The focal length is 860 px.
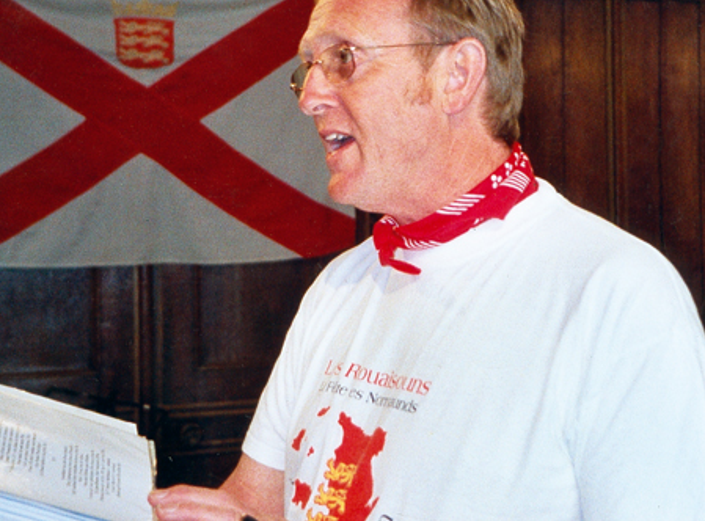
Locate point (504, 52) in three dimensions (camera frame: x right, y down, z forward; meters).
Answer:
(0.22, -0.30, 1.26)

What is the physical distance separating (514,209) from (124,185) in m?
2.17

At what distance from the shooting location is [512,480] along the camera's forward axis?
3.18ft

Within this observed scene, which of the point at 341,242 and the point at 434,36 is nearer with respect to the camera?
the point at 434,36

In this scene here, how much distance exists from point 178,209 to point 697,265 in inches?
87.6

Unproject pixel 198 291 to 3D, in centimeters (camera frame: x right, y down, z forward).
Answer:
(-60, 12, 336)

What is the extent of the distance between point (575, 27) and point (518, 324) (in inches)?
114

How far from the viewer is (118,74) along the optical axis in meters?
3.05

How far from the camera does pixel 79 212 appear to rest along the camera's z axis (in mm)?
3038

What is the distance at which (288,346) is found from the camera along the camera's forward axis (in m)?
1.37

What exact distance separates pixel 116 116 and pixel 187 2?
50 centimetres

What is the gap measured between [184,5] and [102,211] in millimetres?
810

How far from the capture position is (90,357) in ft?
10.7

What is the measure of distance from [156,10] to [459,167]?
220 cm

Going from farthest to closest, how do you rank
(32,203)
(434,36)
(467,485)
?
1. (32,203)
2. (434,36)
3. (467,485)

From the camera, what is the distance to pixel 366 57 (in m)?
1.22

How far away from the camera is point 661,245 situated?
3706mm

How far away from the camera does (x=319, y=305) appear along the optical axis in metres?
1.34

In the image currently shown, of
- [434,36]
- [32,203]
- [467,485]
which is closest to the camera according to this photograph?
[467,485]

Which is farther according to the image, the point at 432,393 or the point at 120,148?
the point at 120,148

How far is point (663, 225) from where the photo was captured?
374cm

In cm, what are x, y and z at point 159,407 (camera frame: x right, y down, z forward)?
(-73, 56, 327)

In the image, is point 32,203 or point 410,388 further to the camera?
point 32,203
